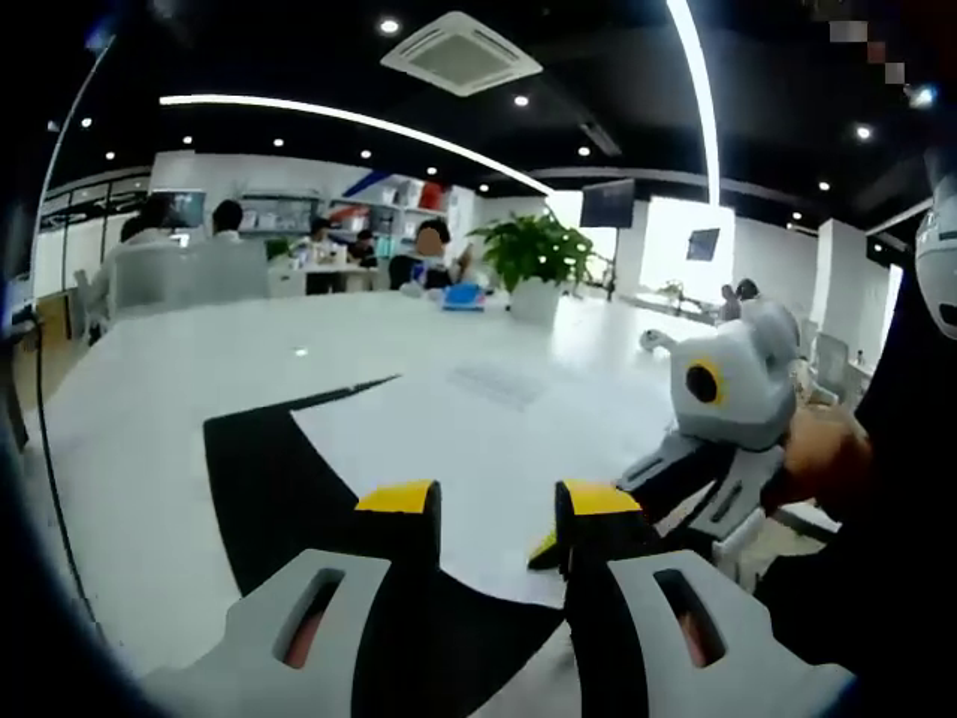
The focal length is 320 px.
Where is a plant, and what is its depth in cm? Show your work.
Location: (527, 247)
Endpoints: (485, 257), (592, 242)
Size in the image = sqrt((592 - 485)**2 + (257 - 242)**2) = 108 px
True size ~ 29.3 cm
Depth = focal length * true size / size in the image = 320 * 29.3 / 108 = 86.8 cm
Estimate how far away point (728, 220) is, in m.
3.934
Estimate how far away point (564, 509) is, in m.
0.094
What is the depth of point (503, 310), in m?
1.052
